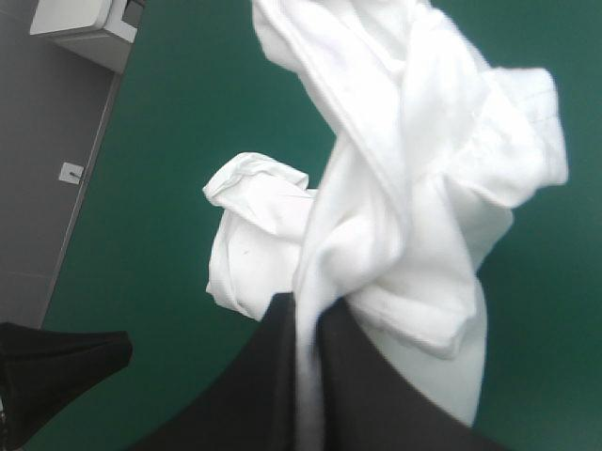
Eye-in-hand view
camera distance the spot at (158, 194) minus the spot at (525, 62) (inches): 10
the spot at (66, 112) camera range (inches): 77
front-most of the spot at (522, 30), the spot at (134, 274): spot at (522, 30)
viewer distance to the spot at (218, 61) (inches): 24
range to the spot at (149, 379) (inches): 21
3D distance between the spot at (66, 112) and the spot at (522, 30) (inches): 78
